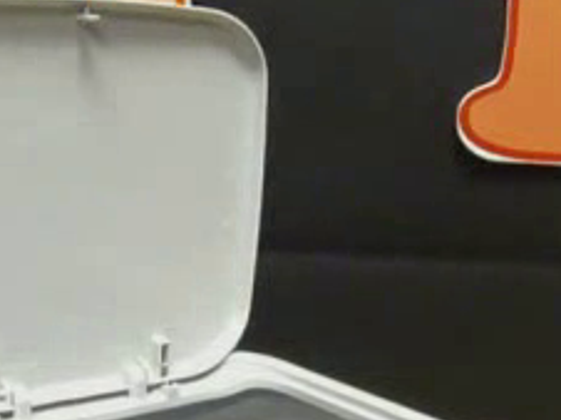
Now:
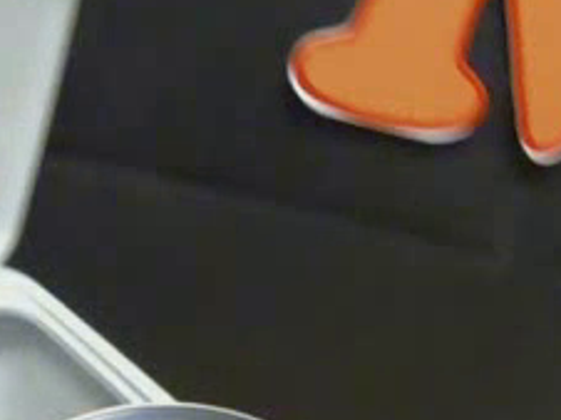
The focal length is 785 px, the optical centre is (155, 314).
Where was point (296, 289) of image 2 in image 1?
[517, 337]
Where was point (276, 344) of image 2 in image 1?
[508, 396]
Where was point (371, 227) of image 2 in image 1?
out of view
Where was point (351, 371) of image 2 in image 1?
out of view
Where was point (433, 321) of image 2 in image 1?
out of view
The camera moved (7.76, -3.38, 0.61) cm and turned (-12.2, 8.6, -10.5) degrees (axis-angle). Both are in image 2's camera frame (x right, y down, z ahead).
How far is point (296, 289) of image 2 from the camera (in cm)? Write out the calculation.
Match in image 1: (517, 337)
Lens distortion: too large to triangulate
Depth ≈ 51.7 cm
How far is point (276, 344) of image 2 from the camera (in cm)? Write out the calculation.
Match in image 1: (508, 396)
Lens distortion: too large to triangulate
Depth ≈ 53.9 cm
